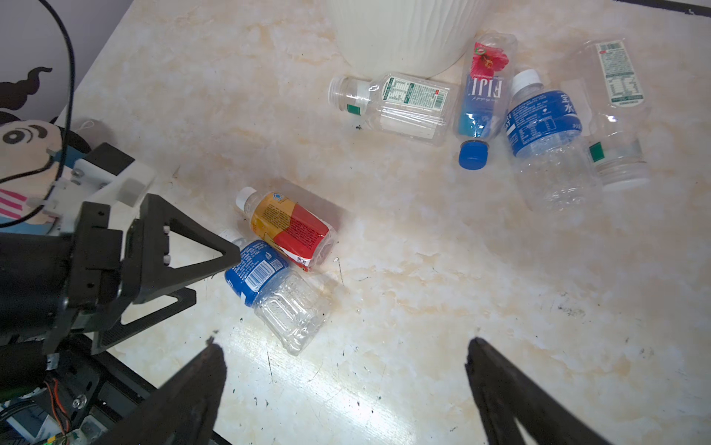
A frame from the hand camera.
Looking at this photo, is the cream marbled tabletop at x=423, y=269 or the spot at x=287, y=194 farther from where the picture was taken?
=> spot at x=287, y=194
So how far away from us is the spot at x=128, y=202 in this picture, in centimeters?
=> 22.0
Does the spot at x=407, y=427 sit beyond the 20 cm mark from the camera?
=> yes
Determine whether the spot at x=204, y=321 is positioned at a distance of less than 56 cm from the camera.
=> yes
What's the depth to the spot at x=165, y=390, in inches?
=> 2.8
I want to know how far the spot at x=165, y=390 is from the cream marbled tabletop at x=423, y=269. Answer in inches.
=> 11.0
